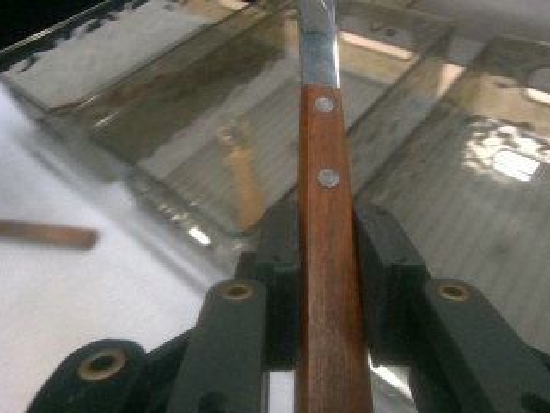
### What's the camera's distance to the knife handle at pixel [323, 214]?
3.3 inches

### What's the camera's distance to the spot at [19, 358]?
9.8 inches

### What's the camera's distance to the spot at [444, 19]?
12.0 inches

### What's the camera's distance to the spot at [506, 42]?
11.0 inches

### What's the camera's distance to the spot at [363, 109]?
14.1 inches

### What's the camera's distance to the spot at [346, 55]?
15.5 inches

